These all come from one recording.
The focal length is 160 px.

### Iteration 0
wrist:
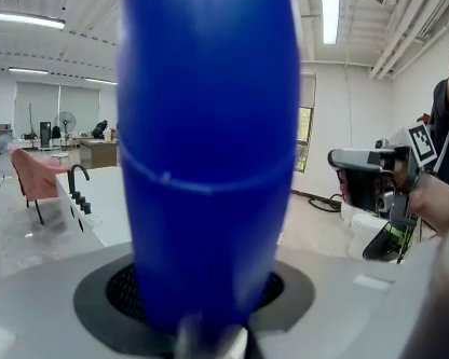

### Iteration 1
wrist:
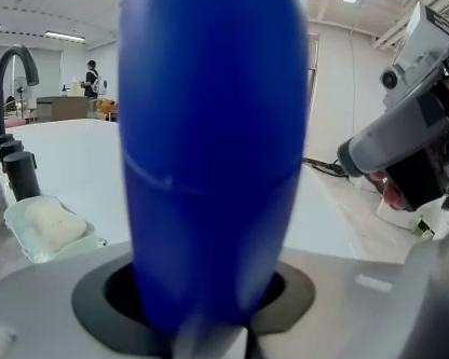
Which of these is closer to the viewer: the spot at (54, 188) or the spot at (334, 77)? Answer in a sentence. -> Of the spot at (334, 77) and the spot at (54, 188), the one nearer the lens is the spot at (54, 188).
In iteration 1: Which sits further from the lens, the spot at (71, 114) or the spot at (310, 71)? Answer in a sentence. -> Between the spot at (71, 114) and the spot at (310, 71), the one that lies farther from the camera is the spot at (310, 71).
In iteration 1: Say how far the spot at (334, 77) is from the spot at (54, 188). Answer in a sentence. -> As the crow flies, the spot at (334, 77) to the spot at (54, 188) is 4.4 m.
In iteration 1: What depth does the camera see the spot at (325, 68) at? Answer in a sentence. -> Seen from the camera, the spot at (325, 68) lies at a depth of 2.7 m.
